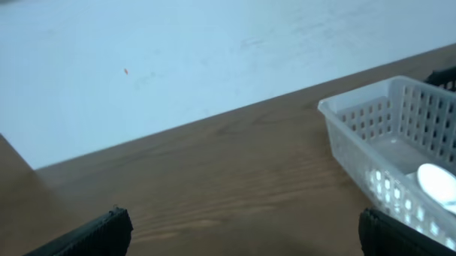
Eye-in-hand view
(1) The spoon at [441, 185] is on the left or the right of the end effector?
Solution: right
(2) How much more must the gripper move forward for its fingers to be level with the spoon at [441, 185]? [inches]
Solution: 5.6
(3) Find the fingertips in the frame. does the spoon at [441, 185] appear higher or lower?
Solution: higher
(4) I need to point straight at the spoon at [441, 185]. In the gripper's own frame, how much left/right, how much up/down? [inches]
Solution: right 8.5, down 3.6
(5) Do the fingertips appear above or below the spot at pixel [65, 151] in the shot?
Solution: below
